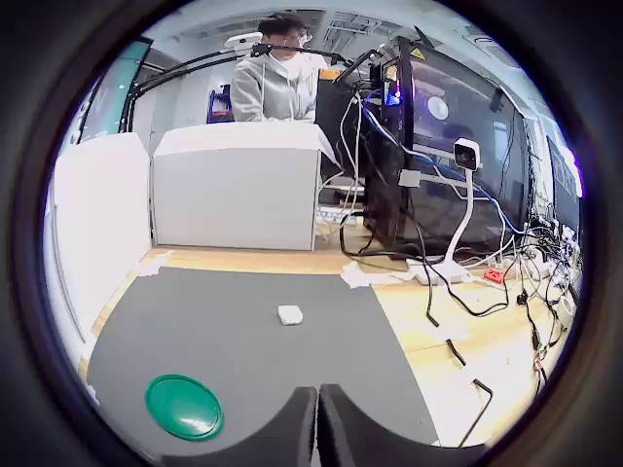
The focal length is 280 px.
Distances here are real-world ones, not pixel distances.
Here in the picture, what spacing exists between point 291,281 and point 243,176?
0.20 meters

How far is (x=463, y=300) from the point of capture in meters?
0.37

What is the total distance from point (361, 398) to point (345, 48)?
472.3 centimetres

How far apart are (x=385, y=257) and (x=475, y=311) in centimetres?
23.2

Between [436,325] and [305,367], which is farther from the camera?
[436,325]

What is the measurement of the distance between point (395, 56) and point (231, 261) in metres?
0.52

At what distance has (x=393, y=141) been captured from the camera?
449 mm

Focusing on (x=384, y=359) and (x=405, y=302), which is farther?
(x=405, y=302)

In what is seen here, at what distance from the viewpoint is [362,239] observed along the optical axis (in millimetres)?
601

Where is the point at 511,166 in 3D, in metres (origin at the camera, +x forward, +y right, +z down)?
(0.467, 0.509, -0.193)

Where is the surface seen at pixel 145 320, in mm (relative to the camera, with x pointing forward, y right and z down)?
(272, -222, 105)

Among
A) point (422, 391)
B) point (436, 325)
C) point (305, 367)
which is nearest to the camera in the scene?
point (422, 391)

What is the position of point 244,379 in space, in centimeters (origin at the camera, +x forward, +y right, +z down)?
(22.2, -6.7, 13.3)

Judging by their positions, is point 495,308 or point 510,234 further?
point 510,234

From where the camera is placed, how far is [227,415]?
172 millimetres

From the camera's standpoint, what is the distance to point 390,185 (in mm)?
506

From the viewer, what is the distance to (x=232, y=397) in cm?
19.6

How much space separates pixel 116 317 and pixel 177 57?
430.5cm

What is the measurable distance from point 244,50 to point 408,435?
657mm

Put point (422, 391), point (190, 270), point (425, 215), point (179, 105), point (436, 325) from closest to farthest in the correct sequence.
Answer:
point (422, 391), point (436, 325), point (190, 270), point (425, 215), point (179, 105)

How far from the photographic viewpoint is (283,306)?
1.149 ft

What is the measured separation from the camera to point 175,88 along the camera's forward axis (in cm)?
320.6

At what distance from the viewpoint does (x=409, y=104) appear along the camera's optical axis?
0.41m
